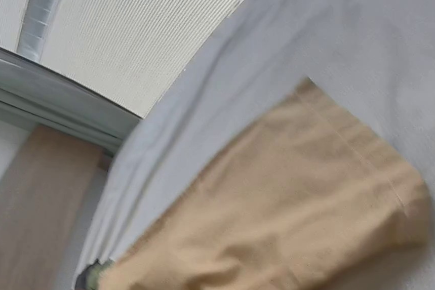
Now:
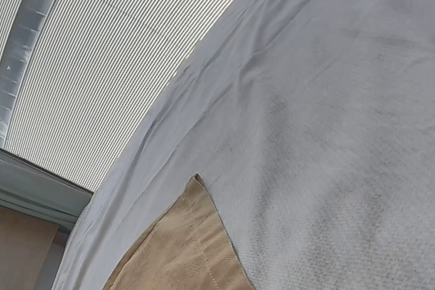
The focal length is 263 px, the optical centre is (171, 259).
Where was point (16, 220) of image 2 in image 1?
[61, 142]
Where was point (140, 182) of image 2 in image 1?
[221, 92]
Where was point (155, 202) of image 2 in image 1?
[251, 104]
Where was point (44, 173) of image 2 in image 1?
[92, 94]
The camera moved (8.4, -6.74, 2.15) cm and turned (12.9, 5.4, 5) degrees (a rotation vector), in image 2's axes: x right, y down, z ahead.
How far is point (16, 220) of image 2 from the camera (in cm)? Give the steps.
In image 1: (61, 142)
Lens distortion: too large to triangulate
Depth by eye ≈ 126.7 cm
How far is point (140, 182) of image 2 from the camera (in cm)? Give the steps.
In image 1: (221, 92)
Lens distortion: too large to triangulate
Depth by eye ≈ 47.9 cm
